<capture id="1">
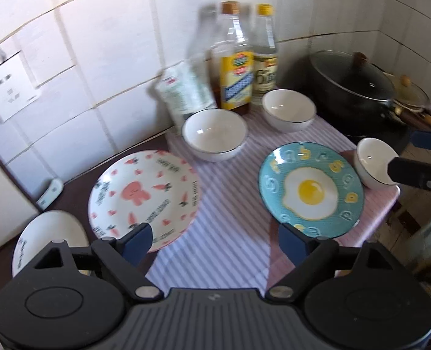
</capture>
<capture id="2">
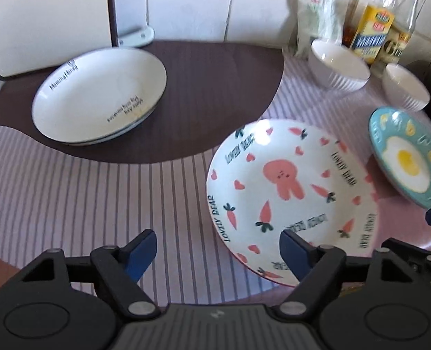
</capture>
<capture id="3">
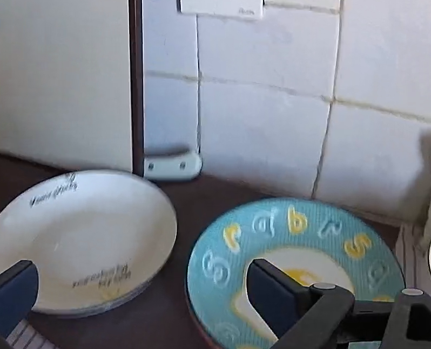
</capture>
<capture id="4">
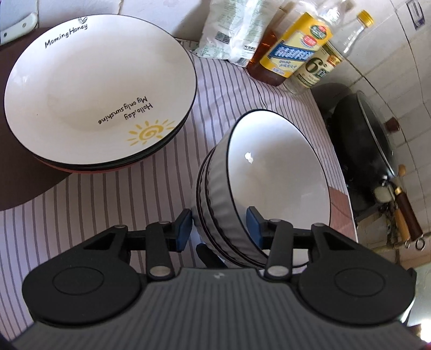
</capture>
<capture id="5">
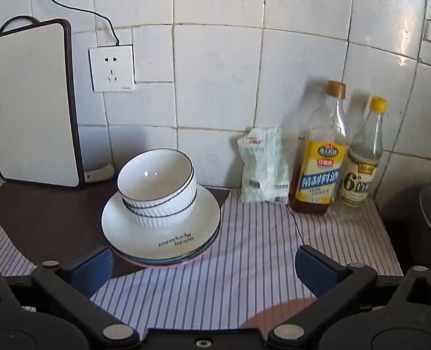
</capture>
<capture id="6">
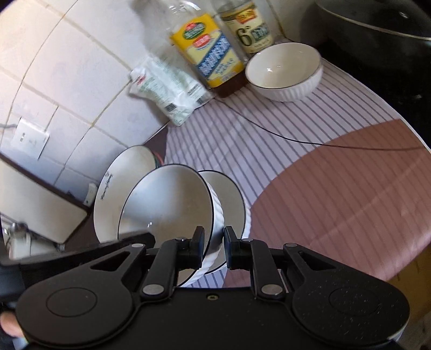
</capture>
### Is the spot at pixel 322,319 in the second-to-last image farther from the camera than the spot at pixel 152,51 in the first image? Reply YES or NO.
NO

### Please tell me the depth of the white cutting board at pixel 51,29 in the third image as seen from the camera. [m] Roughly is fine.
Approximately 0.41 metres

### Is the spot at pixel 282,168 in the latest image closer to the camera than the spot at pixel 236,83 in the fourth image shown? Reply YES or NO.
YES

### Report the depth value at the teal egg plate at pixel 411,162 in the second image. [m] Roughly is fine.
Approximately 0.34 metres

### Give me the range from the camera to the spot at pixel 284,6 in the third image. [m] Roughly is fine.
Approximately 0.36 metres

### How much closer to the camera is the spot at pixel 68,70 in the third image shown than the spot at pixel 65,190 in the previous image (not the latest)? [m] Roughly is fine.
0.14 metres

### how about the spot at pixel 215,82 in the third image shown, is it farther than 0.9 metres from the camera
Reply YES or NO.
NO

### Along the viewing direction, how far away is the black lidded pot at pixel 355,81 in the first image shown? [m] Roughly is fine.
Approximately 0.44 metres

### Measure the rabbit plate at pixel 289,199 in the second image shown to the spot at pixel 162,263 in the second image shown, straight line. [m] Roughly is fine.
Approximately 0.15 metres

